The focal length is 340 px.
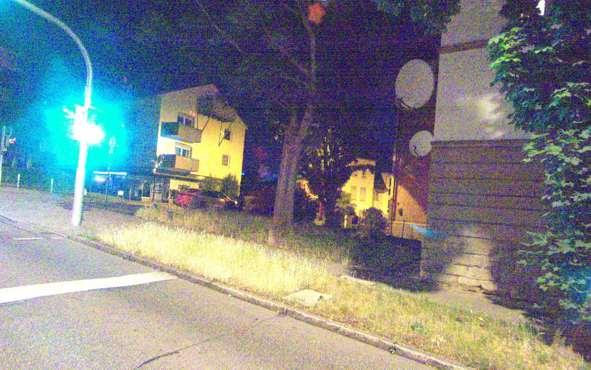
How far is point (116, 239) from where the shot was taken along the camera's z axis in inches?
295

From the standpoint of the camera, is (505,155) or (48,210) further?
(48,210)

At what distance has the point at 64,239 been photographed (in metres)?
7.85

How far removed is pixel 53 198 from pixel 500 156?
1975cm

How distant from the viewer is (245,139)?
1539 inches

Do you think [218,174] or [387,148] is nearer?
[218,174]

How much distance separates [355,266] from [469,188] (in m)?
3.05

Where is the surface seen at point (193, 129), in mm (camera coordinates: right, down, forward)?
(-9244, -4842, 31495)

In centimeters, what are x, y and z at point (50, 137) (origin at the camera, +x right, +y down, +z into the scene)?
(-2738, -507, 3931)

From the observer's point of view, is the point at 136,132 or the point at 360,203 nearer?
the point at 136,132

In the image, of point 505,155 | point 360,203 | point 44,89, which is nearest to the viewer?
point 505,155

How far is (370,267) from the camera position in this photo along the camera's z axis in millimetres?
8093

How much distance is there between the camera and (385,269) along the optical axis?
790 centimetres

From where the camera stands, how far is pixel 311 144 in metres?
12.5

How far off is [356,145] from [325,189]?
10.8ft

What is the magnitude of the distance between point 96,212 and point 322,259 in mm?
9510

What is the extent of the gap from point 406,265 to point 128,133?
101 feet

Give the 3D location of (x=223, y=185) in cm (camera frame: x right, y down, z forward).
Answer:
(-683, 5, 3270)

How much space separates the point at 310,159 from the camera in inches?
833

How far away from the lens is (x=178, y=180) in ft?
105

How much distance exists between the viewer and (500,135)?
6657 millimetres

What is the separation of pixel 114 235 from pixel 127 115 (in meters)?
28.4

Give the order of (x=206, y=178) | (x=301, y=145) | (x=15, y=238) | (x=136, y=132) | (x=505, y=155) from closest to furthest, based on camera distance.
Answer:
(x=505, y=155), (x=15, y=238), (x=301, y=145), (x=136, y=132), (x=206, y=178)
